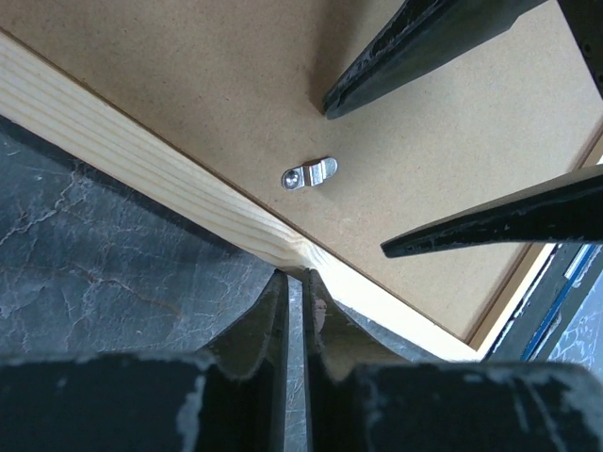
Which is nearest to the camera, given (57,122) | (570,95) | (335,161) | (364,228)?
(57,122)

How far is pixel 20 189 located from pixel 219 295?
7.4 cm

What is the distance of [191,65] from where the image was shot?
11.1 cm

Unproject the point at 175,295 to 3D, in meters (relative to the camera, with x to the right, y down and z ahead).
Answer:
(-0.045, 0.025, 0.144)

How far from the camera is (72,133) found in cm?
9.2

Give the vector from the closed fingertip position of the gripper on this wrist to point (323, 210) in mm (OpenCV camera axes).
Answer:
(11, -25, 7)

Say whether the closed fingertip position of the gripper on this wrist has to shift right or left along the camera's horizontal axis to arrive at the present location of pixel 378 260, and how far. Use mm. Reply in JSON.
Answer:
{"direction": "right", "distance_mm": 37}

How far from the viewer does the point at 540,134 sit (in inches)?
8.94

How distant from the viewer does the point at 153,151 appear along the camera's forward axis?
10.3cm

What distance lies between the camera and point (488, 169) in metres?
0.209

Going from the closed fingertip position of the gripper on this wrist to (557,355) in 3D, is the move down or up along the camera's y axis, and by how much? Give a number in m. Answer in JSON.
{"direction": "down", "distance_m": 0.112}

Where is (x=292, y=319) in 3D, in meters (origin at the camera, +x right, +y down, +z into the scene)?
(-0.004, 0.041, 0.179)

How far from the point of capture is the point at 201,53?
0.111 m

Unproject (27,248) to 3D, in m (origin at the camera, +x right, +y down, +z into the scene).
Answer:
(-0.076, 0.006, 0.112)

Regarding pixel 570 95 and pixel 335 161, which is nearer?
pixel 335 161

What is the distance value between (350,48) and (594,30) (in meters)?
0.070

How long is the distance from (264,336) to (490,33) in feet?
0.345

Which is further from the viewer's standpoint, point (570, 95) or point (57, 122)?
point (570, 95)

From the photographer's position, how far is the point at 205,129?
119mm

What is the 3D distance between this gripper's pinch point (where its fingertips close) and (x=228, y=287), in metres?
0.027

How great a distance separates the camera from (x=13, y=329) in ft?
0.385

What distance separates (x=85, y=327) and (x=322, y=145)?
9.9 cm

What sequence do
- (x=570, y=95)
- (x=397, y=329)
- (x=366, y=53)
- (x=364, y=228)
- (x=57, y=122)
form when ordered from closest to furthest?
(x=57, y=122) < (x=366, y=53) < (x=364, y=228) < (x=397, y=329) < (x=570, y=95)

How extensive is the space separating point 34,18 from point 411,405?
10.7 centimetres

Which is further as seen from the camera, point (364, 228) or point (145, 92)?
point (364, 228)

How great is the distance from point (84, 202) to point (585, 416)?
122 mm

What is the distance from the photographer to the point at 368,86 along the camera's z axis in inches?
4.69
